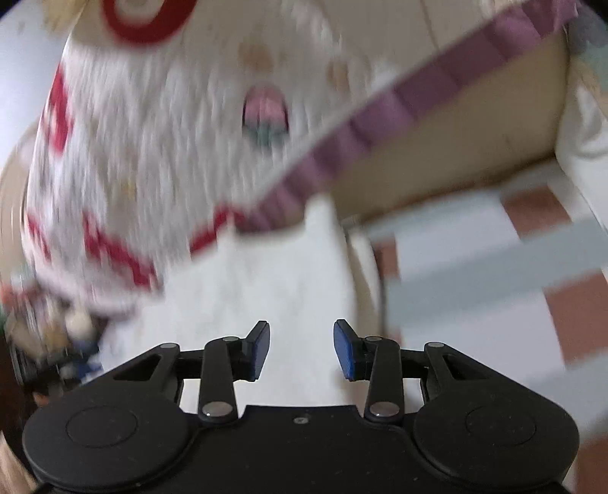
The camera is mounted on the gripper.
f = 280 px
Range to the checked sheet @ [512, 266]? Answer in m. A rough figure will do. 0.20 m.
How far is the checked sheet @ [512, 266] away from pixel [300, 293]? Answer in m. A rough figure will do. 0.21 m.
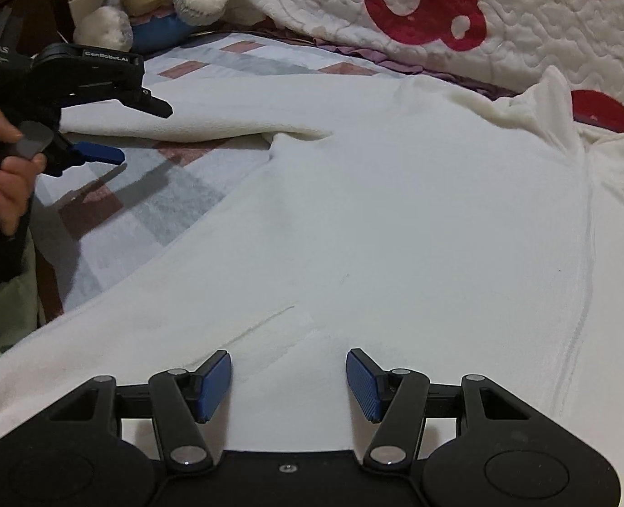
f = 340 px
Range to the bed @ [183, 202]? Answer in m. A rough figure will do. 0.26 m.
How far is the bed @ [183, 202] away from pixel [464, 159]? Answer in m. A rough figure will do. 0.25 m.
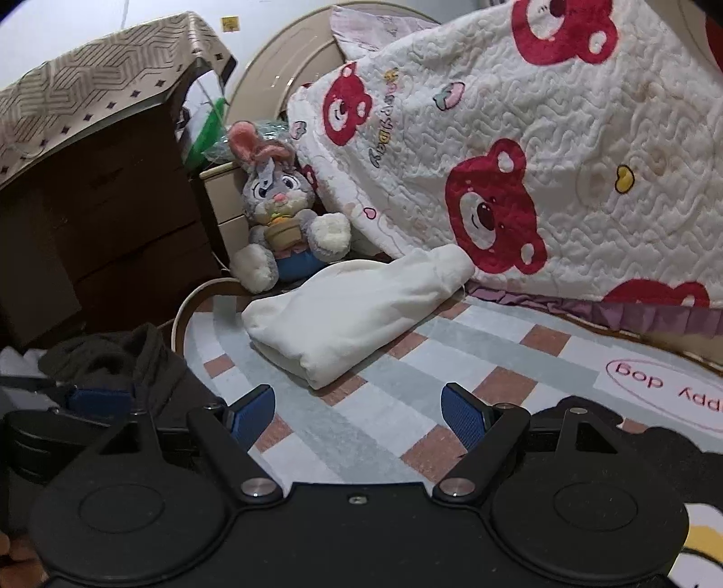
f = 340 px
Range to pixel [138, 342]? Answer in m. A rough figure will do. 0.46 m.
How far is the dark garment @ [118, 362] away from the rug @ [384, 407]? Answer in m. A rough figure will do. 0.39 m.
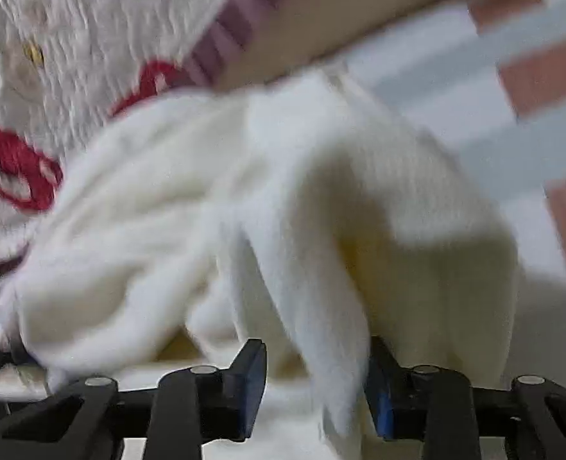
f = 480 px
Range to pixel [543, 290]? Answer in m. A rough figure will do. 0.20 m.
How far is pixel [505, 158] away from pixel [33, 13]? Answer in m. A rough figure will do. 0.59 m.
